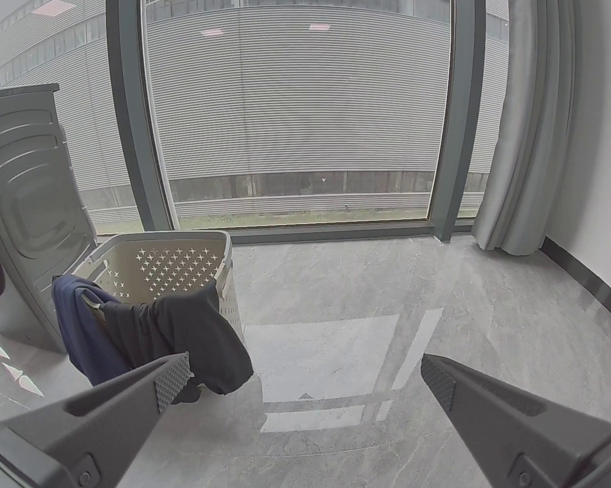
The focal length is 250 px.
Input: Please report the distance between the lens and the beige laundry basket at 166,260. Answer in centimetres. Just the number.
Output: 65.7
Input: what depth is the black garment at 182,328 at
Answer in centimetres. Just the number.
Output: 41.3
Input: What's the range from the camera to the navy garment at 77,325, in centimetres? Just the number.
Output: 39.3
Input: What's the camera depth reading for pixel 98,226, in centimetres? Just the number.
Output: 117.3
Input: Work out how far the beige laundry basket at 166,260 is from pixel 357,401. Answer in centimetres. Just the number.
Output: 64.0
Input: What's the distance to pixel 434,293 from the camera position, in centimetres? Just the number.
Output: 91.7
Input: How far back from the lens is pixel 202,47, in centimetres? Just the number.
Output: 82.7
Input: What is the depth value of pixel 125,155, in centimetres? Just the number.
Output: 87.3
